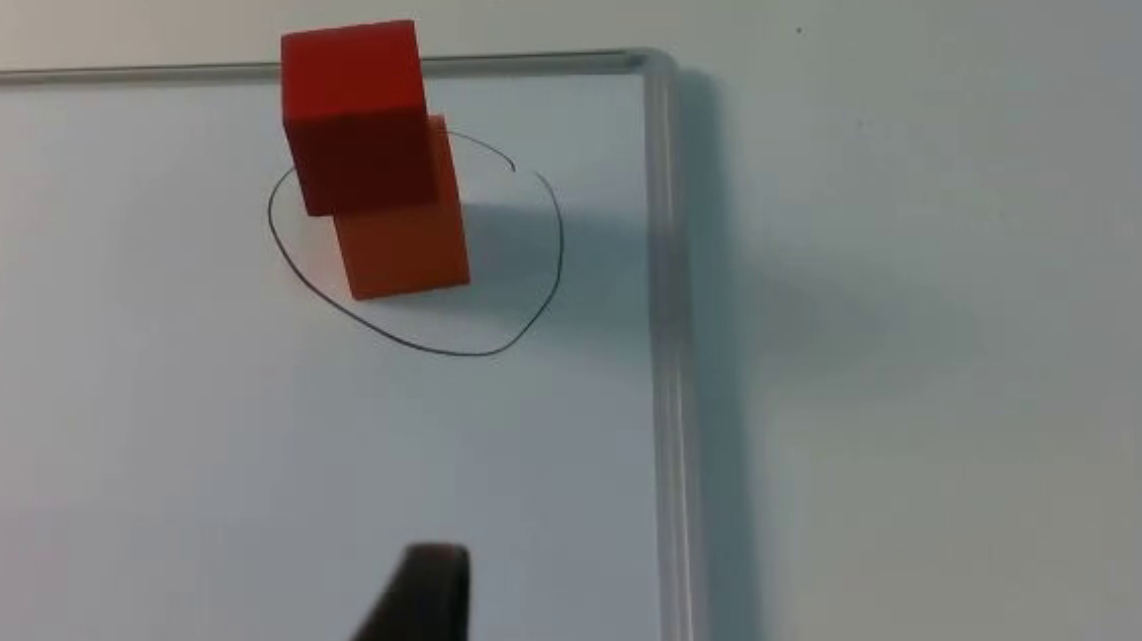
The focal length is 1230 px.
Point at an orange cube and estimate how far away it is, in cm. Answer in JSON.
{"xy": [405, 241], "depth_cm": 47.4}
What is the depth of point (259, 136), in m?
0.576
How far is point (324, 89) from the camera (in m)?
0.431
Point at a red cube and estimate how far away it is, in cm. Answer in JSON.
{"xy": [358, 114], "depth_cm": 42.4}
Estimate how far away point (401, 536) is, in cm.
42.7
